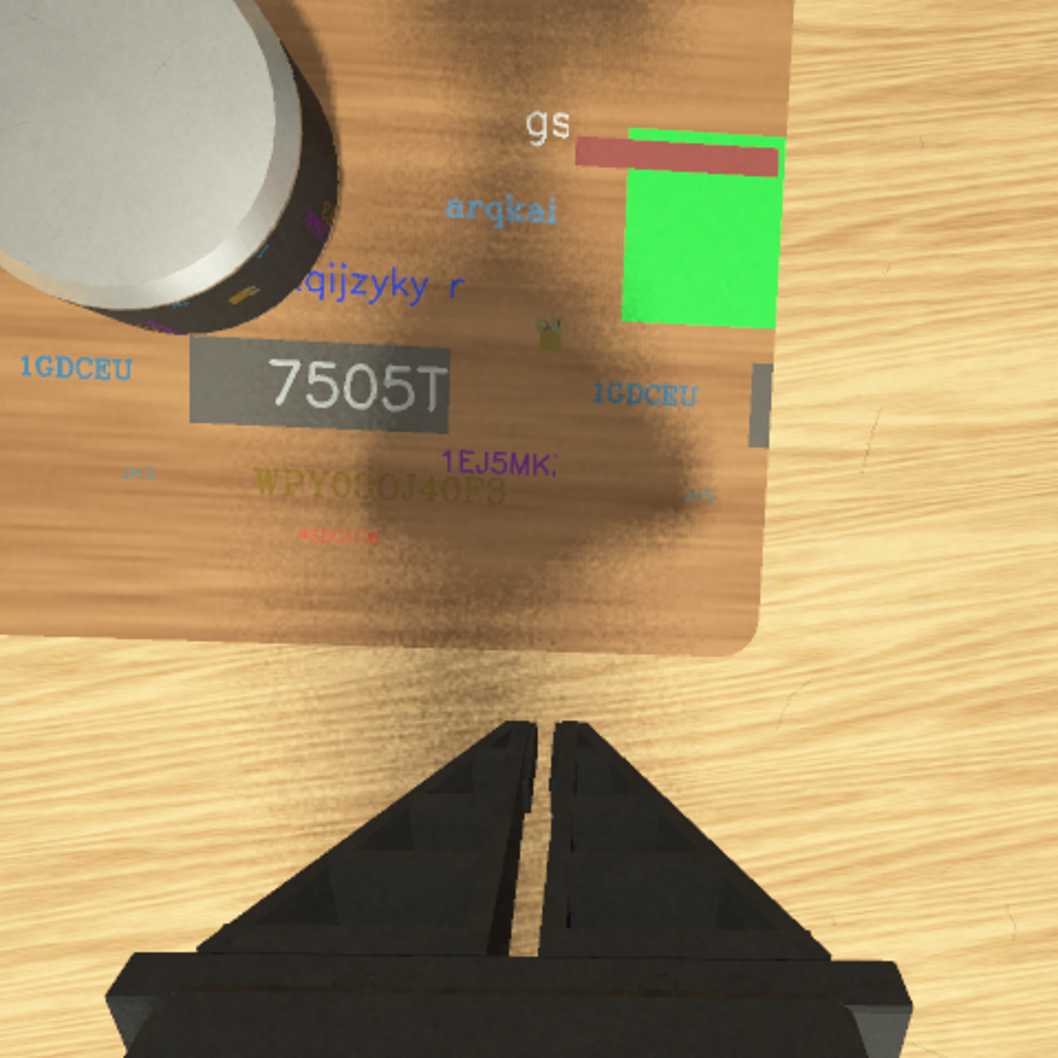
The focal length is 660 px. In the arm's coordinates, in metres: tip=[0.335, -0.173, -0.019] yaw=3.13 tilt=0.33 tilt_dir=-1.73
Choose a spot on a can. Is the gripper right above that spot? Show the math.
Can: pixel (133, 155)
Where the gripper would land: (552, 654)
Error right in the image ≈ -0.093 m
Error up in the image ≈ 0.123 m
Image right, in the arm's axes = (cos(yaw), sin(yaw)) = (cos(3.13), sin(3.13)) = (-1.000, 0.012)
Image up, in the arm's axes = (-sin(yaw), cos(yaw)) = (-0.012, -1.000)
Move = error right * image right + error up * image up = -0.093 * (-1.000, 0.012) + 0.123 * (-0.012, -1.000) = (0.092, -0.124) m
Goal = tip + move = (0.335, -0.173) + (0.092, -0.124) = (0.427, -0.297) m
Length of the move = sqrt(0.092^2 + (-0.124)^2) = 0.154 m
Lined up (within 0.02 m)? 0.154 >= 0.02, so no
